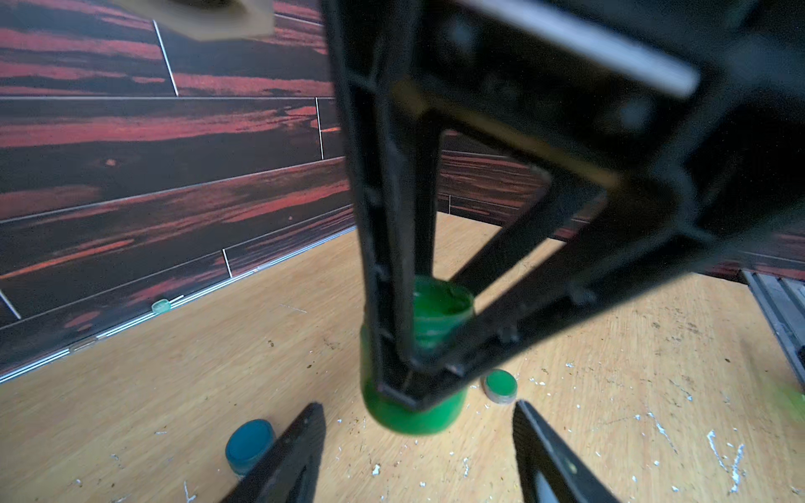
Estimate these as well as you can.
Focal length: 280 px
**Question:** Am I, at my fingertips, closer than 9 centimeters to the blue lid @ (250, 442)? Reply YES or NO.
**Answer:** NO

